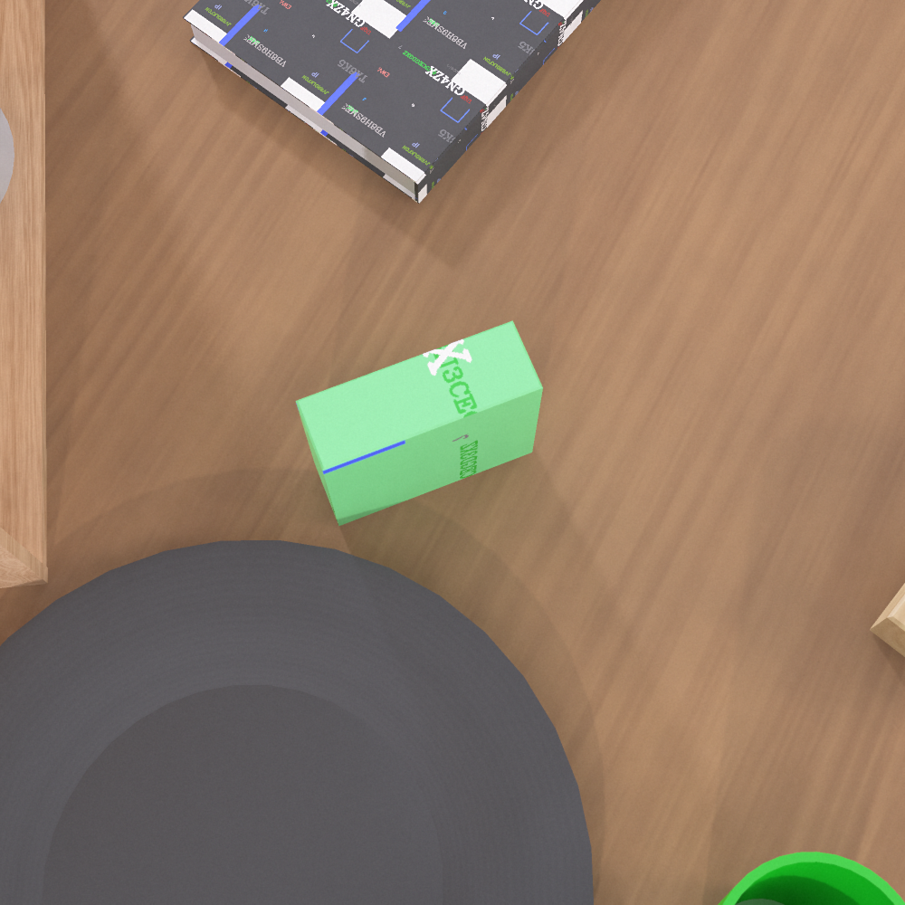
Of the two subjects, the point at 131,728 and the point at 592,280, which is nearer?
the point at 131,728

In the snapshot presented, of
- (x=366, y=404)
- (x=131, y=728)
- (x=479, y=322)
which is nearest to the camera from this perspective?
(x=366, y=404)

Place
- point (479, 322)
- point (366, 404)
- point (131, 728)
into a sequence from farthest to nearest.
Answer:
point (479, 322) > point (131, 728) > point (366, 404)

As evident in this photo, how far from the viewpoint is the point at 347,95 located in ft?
1.972

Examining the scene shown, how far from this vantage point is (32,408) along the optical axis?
22.36 inches

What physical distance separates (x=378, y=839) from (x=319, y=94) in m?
0.312

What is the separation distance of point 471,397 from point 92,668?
179 mm

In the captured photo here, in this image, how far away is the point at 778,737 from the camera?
53.2 centimetres

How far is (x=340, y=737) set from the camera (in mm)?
528

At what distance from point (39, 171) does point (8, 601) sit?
0.188m

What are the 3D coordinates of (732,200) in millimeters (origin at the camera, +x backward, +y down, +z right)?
(-605, -110, 122)

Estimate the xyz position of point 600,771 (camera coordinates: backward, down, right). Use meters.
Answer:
(-0.528, 0.121, 0.056)

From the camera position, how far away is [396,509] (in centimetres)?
56.1

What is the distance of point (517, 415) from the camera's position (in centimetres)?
51.6

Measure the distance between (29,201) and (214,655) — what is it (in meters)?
0.217

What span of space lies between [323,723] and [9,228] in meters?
0.252

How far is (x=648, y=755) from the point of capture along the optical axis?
0.530 meters

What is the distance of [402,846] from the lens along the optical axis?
1.691ft

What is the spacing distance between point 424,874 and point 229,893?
0.072 meters

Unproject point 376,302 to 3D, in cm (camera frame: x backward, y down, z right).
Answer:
(-59.0, -6.4, -3.2)

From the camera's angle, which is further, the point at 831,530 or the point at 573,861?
the point at 831,530

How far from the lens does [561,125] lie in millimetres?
617
